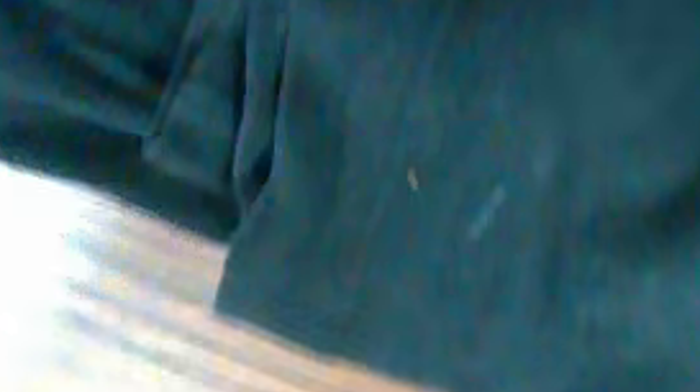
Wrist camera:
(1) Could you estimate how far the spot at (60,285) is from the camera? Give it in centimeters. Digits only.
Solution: 22.2
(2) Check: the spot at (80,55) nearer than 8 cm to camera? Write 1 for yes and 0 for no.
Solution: 0
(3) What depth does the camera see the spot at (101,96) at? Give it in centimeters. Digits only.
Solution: 17.1
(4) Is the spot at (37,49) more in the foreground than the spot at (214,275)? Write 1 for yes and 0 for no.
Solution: 1
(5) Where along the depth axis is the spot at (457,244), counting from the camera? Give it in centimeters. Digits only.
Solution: 14.0
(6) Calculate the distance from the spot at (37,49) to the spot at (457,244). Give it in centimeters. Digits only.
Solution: 8.9
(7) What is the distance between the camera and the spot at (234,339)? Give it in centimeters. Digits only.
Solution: 20.7
